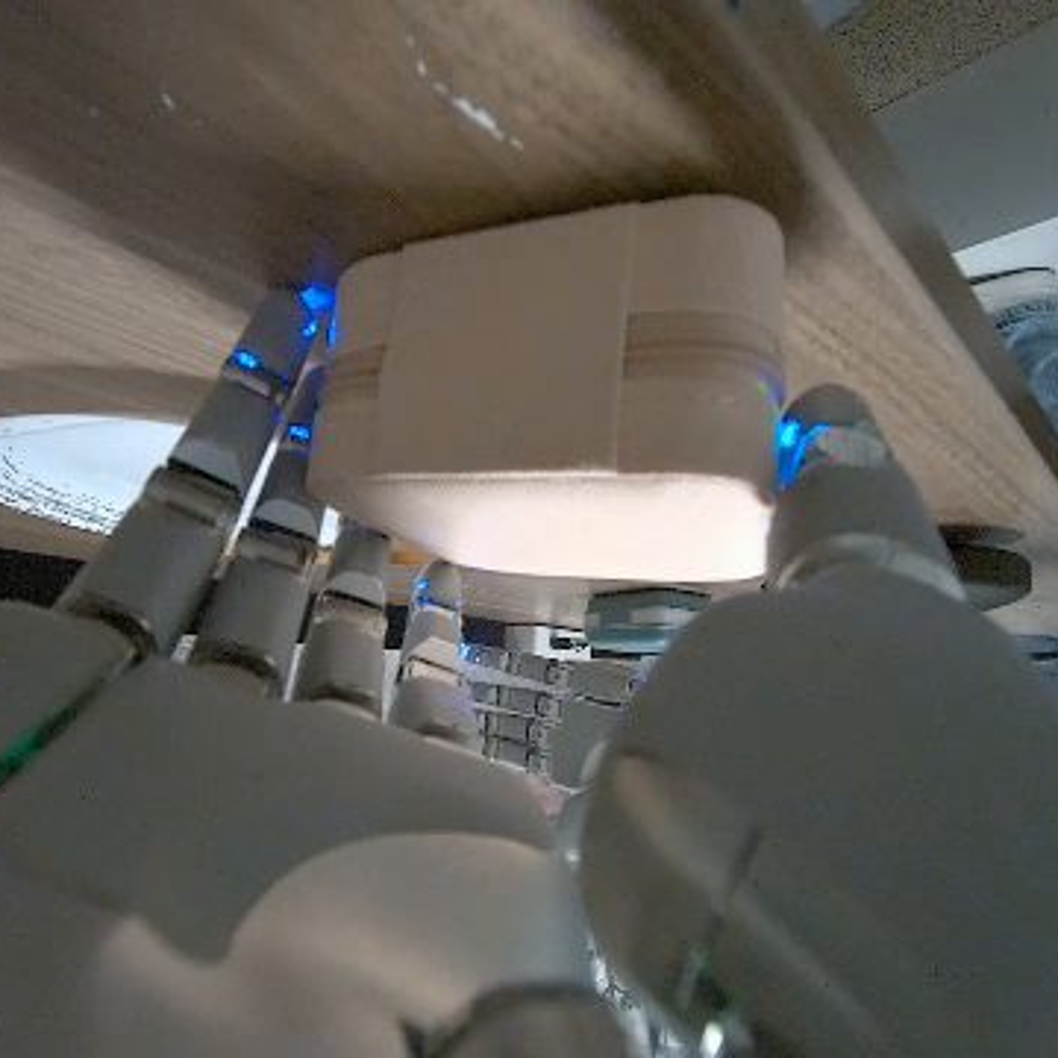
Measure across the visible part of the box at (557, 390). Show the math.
Real span ~ 8.1 cm
Endpoints: (324, 390), (783, 390)
Apparent span = 783 - 324 = 459 px
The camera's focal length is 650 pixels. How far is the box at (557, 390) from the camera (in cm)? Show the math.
Distance from the camera = focal length * real span / apparent span = 650 * 8.1 / 459 = 11.5 cm
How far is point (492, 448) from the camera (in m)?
0.11
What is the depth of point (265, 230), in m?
0.14
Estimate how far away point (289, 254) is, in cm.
14.4
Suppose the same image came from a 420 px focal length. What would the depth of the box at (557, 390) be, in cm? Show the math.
Distance from the camera = focal length * real span / apparent span = 420 * 8.1 / 459 = 7.4 cm
